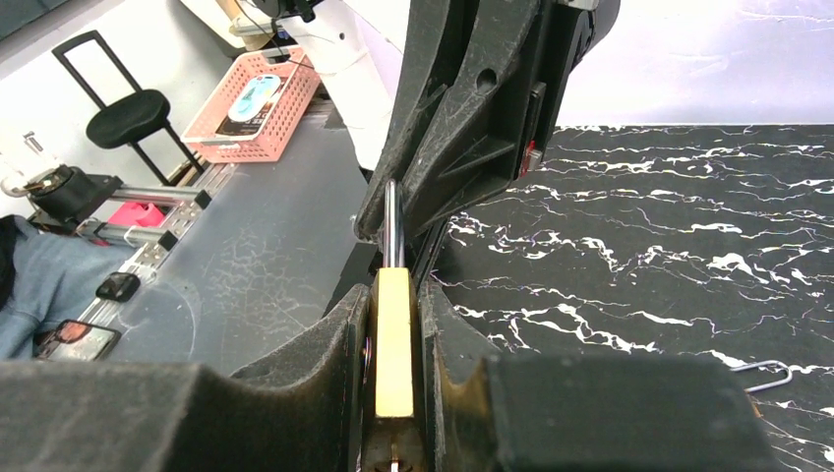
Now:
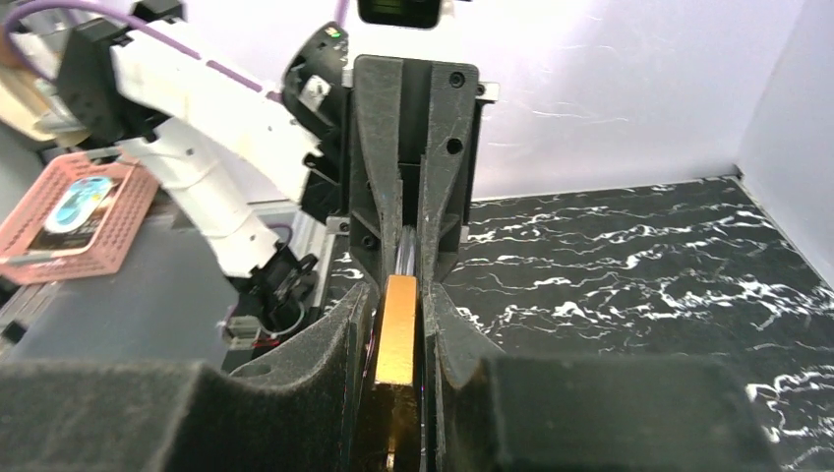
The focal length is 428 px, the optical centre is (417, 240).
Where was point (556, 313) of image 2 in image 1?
[712, 263]
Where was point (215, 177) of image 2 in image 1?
[363, 66]
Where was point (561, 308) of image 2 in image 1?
[721, 259]
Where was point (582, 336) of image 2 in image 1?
[742, 296]
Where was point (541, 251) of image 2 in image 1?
[710, 191]
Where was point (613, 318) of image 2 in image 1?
[793, 282]
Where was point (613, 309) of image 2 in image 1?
[796, 272]
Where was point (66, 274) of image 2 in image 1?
[241, 158]
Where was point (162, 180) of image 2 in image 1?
[311, 65]
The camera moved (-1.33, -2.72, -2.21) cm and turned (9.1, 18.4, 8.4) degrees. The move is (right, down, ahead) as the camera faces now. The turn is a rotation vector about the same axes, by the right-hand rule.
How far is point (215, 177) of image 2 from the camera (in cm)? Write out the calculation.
Match in image 1: (363, 66)
Lens distortion: small
With the camera's turn undone = (363, 66) rotated by (-9.1, -18.4, -8.4) degrees = (197, 148)
Shift in y = 148 − 177 = -29 px
Pixels from centre = 148 − 240 = -92 px
Depth = (focal length × move down − pixels from centre × move ahead) ÷ shift = (428 × (-2.72) − (-92) × (-2.21)) ÷ (-29) = (-1164.16 − 203.32) ÷ (-29) = -1367.48 ÷ (-29) = 47.2 cm
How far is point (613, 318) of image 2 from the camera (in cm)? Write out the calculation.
Match in image 1: (793, 282)
Lens distortion: small
With the camera's turn undone = (793, 282) rotated by (-9.1, -18.4, -8.4) degrees = (608, 300)
Shift in y = 300 − 318 = -18 px
Pixels from centre = 300 − 240 = 60 px
Depth = (focal length × move down − pixels from centre × move ahead) ÷ shift = (428 × (-2.72) − 60 × (-2.21)) ÷ (-18) = (-1164.16 − (-132.6)) ÷ (-18) = -1031.56 ÷ (-18) = 57.3 cm
